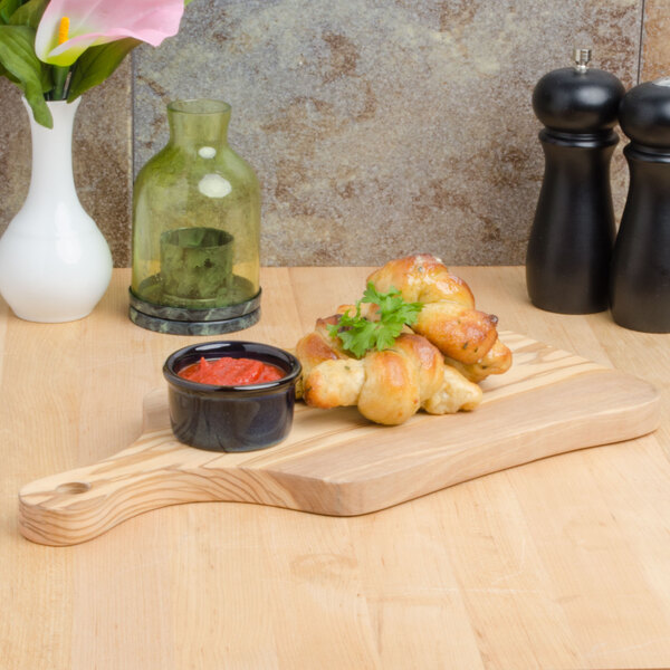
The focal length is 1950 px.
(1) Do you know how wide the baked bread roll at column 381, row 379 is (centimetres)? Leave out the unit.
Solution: 5.6
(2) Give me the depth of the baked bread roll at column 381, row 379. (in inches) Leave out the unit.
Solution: 47.0
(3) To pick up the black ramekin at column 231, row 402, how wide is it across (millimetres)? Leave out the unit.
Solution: 74
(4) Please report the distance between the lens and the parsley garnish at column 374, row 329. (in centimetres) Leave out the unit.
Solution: 121.7
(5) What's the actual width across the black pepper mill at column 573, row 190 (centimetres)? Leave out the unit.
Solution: 5.2
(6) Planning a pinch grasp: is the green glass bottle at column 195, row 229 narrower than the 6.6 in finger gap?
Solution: Yep.
